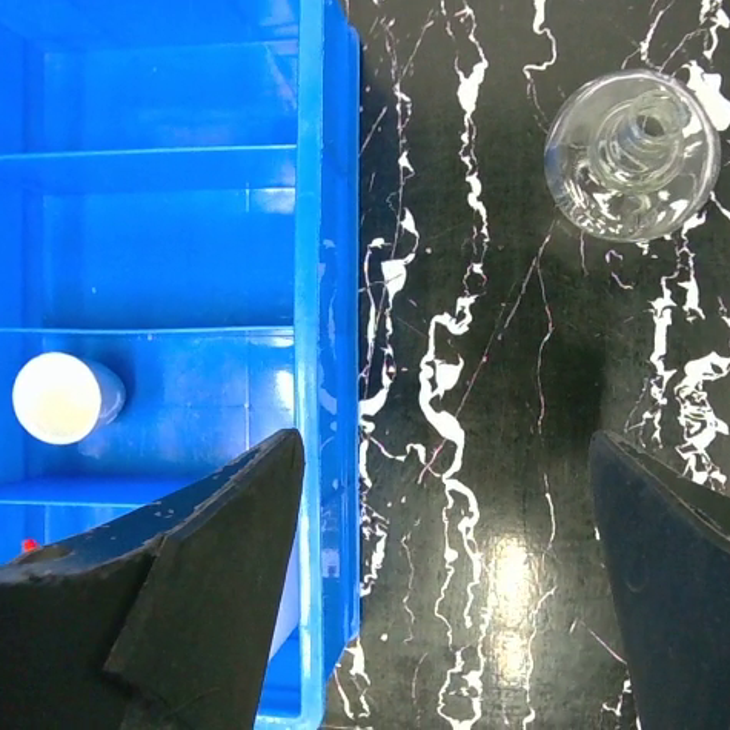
Would turning the camera to the right make the white cup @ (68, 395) drift toward the edge of the frame? Return JSON.
=> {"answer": "yes"}
If the camera pans steadily, which direction, left or right, makes the white cup drop out of view soonest? Return JSON.
=> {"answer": "right"}
